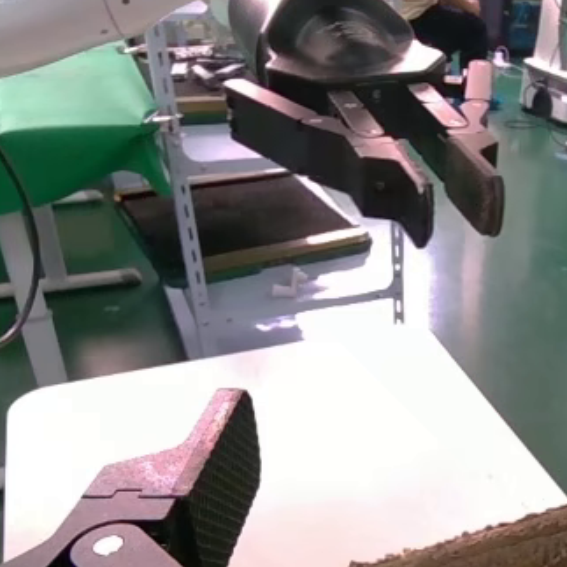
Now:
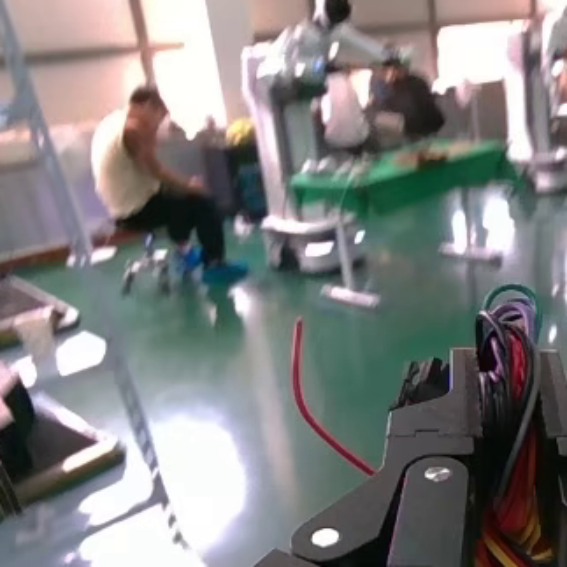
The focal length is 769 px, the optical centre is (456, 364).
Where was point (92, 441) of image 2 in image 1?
[347, 224]
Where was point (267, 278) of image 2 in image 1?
[516, 117]
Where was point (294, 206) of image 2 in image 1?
[563, 50]
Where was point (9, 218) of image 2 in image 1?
hidden
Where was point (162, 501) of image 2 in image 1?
[395, 296]
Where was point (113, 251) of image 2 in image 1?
hidden
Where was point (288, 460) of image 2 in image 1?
[499, 297]
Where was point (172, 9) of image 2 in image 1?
out of view
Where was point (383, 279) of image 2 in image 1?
out of view
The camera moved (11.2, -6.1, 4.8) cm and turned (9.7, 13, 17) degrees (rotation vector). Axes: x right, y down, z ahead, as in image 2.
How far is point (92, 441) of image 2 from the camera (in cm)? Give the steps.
In image 1: (347, 224)
Lens distortion: small
With the camera's turn undone = (347, 224) rotated by (-9.7, -13, -17) degrees = (145, 416)
Shift in x = 145 - 92 = 53 px
Pixels from centre = 145 - 456 = -311 px
Depth = (focal length * move right - pixels from centre * move ahead) / shift = (769 * 11.2 - (-311) * 4.8) / 53 = (8612.8 - (-1492.8)) / 53 = 10105.6 / 53 = 190.7 cm
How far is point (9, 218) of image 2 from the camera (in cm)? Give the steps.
In image 1: hidden, so can't triangulate
Depth by eye: about 549.8 cm
